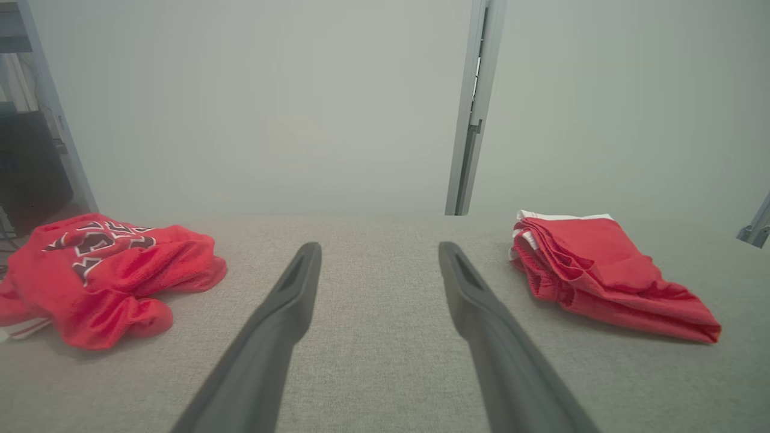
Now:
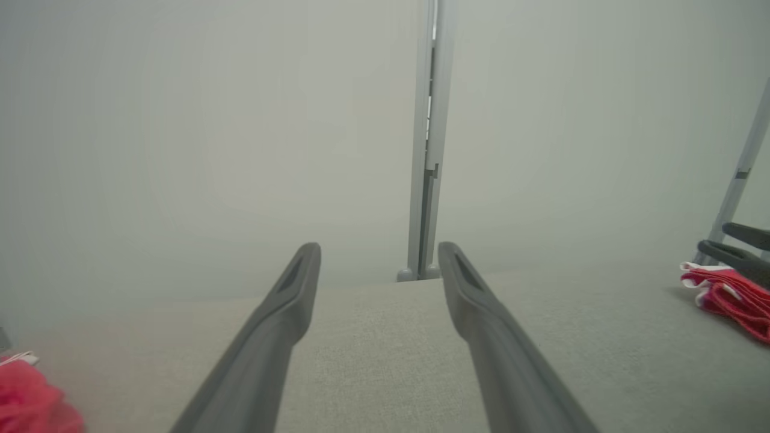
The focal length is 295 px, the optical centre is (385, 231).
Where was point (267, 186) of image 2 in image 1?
[331, 132]
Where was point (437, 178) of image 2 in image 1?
[479, 133]
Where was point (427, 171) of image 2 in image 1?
[471, 126]
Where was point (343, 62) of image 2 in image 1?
[403, 21]
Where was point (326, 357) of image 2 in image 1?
[381, 244]
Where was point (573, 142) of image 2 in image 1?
[617, 105]
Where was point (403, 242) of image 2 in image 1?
[443, 190]
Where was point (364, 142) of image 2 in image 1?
[416, 95]
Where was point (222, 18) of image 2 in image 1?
out of view
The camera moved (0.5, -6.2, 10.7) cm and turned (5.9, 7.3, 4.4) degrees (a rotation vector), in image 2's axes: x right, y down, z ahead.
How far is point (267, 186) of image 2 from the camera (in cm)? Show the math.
Same point in image 1: (331, 132)
Lens distortion: small
Without the rotation = (331, 132) rotated by (-5.9, -7.3, -4.4) degrees = (287, 168)
Shift in x = 287 - 267 = 20 px
Pixels from centre = 287 - 385 = -98 px
Depth = (focal length · move right - pixels from centre · move ahead) / shift = (295 · 0.5 - (-98) · 10.7) / 20 = (147.5 - (-1048.6)) / 20 = 1196.1 / 20 = 59.8 cm
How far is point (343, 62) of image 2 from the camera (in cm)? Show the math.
Same point in image 1: (403, 21)
Lens distortion: small
Without the rotation = (403, 21) rotated by (-5.9, -7.3, -4.4) degrees = (351, 64)
Shift in x = 351 - 343 = 8 px, too small to triangulate
Depth ≈ 55.6 cm
